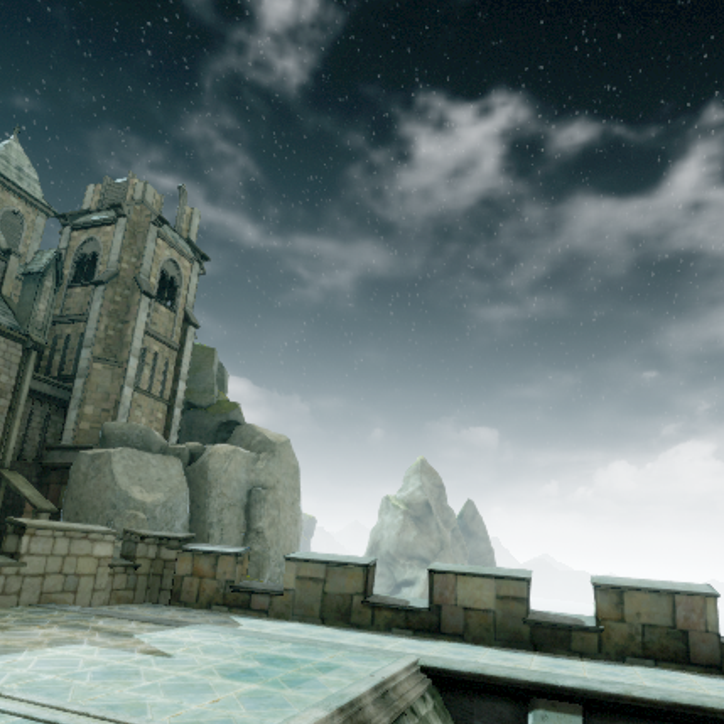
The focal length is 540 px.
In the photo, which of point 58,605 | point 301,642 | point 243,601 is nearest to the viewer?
point 301,642

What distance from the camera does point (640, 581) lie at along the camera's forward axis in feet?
36.3

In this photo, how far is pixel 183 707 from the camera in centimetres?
504

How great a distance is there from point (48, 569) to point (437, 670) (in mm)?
9007

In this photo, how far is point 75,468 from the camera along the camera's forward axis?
2549 centimetres

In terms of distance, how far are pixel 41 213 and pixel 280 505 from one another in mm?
30597

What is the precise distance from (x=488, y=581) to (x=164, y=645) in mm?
7032

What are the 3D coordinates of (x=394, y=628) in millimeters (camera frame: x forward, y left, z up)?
(12031, -753, -6284)

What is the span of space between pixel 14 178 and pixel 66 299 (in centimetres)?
1699

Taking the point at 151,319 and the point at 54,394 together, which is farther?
the point at 151,319

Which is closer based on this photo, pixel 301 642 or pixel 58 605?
pixel 301 642

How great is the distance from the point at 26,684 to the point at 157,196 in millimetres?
33349

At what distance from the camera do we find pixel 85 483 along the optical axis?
2468 centimetres

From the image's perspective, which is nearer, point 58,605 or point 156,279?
point 58,605

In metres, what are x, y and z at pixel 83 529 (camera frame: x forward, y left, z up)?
(12.64, 6.67, -4.06)

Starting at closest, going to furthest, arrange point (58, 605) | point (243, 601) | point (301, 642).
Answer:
point (301, 642) < point (58, 605) < point (243, 601)

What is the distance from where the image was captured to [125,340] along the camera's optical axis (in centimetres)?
2997

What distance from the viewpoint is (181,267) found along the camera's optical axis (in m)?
34.9

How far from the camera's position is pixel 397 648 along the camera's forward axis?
32.9 feet

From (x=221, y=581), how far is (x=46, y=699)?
948cm

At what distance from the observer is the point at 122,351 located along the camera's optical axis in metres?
29.8

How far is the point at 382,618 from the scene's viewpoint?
12202mm

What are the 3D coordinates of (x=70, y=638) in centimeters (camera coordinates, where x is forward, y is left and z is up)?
(801, 453, -432)
